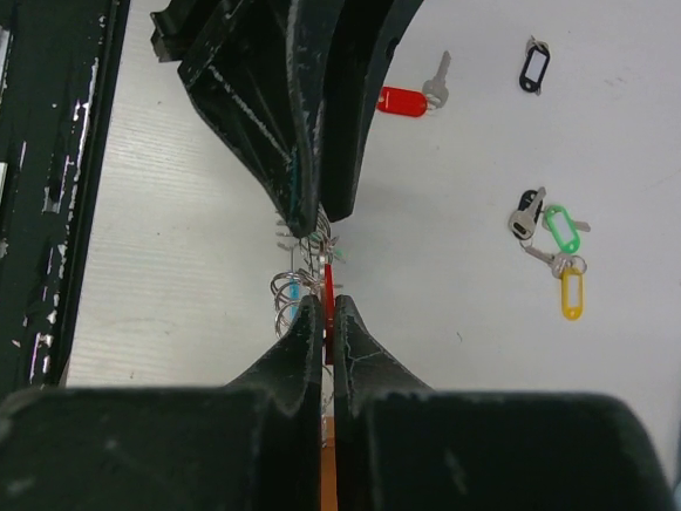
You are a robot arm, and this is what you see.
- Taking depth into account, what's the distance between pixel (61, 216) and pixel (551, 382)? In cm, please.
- 43.3 centimetres
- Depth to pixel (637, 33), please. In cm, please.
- 46.5 centimetres
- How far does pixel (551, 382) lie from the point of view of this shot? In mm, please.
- 420 millimetres
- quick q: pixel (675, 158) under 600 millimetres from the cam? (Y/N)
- Y
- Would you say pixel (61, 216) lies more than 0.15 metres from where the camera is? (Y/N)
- Y
